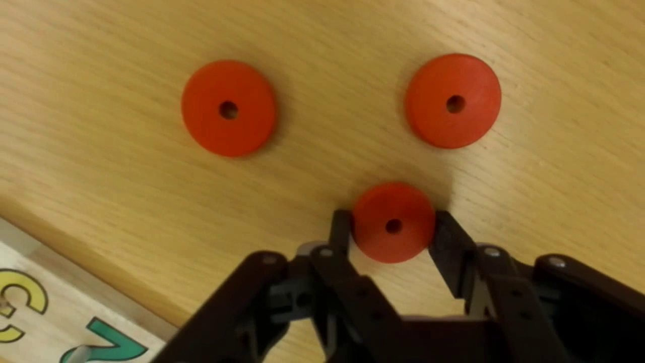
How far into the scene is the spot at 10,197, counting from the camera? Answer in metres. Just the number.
0.160
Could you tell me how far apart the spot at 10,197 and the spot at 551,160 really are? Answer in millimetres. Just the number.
236
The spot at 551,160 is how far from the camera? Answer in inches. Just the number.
6.4
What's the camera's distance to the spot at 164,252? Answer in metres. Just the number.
0.170
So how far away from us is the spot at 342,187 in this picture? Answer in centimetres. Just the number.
16.4
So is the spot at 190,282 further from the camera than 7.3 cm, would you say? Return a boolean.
true
